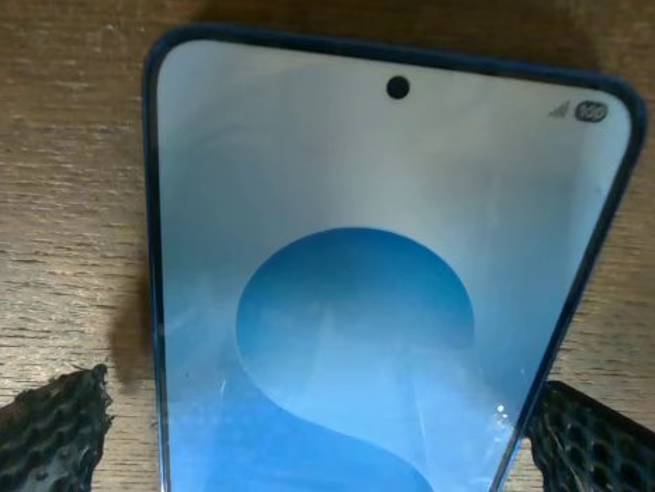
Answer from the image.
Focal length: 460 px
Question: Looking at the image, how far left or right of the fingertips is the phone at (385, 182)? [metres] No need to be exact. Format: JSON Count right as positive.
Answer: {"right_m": 0.01}

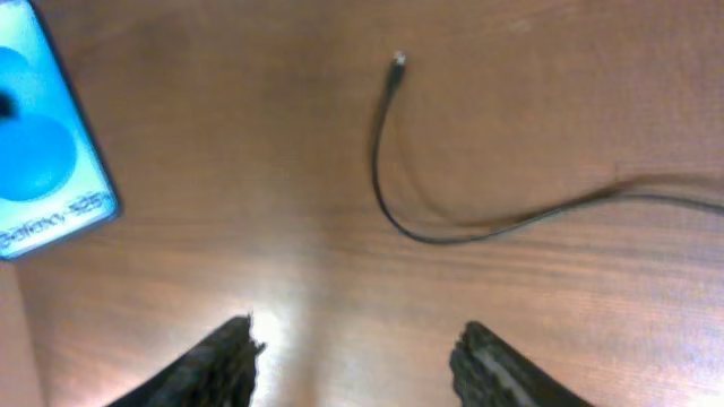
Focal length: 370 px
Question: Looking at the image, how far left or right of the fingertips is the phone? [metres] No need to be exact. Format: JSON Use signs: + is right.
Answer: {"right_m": -0.18}

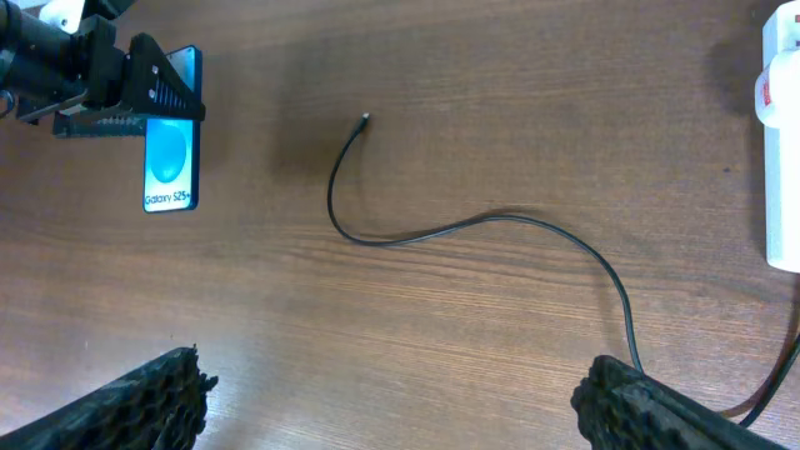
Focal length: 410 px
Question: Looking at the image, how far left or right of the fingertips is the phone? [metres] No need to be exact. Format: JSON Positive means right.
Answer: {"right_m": -0.22}

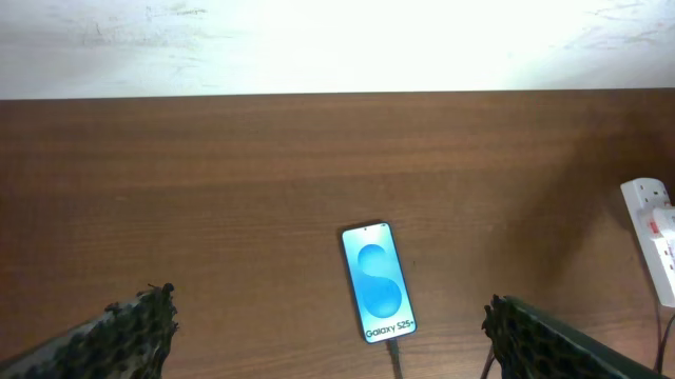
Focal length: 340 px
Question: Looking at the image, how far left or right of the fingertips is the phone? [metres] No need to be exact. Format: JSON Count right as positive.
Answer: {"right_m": 0.05}

